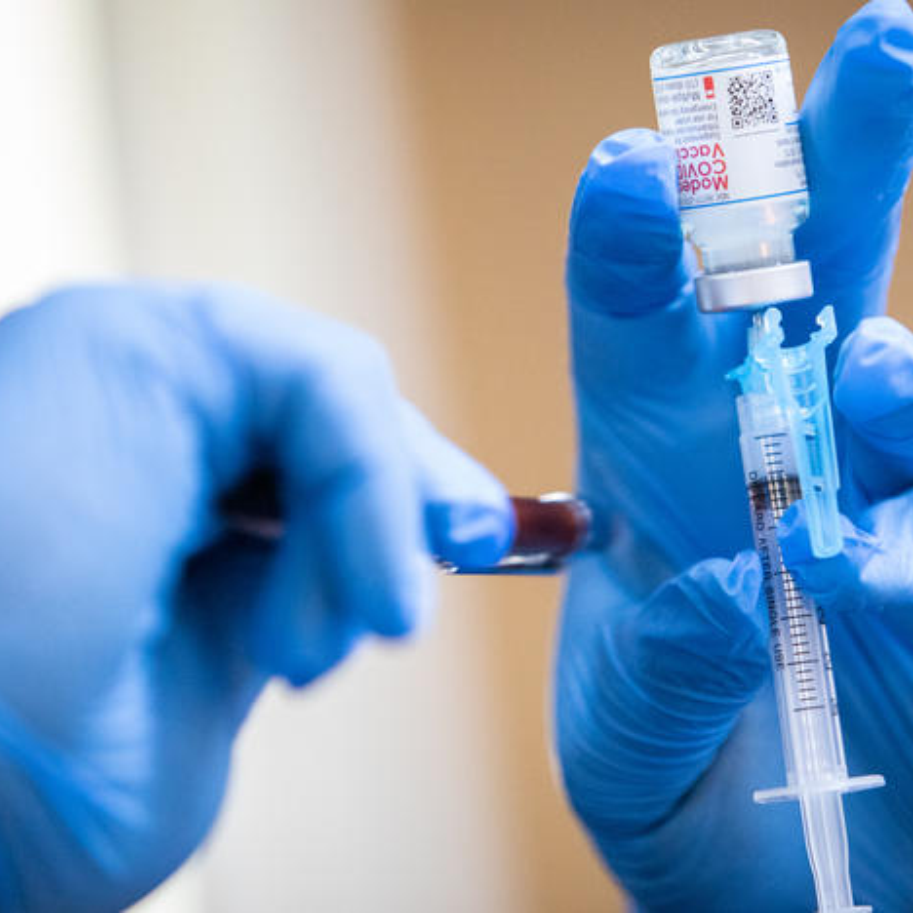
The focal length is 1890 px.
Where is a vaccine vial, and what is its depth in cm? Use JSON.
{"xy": [736, 164], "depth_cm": 32.5}
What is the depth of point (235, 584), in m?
0.301
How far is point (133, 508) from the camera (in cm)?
27.7
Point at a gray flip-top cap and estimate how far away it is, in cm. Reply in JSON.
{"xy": [754, 287], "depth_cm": 32.8}
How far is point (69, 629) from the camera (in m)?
0.272
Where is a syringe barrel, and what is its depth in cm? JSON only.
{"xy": [789, 601], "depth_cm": 34.1}
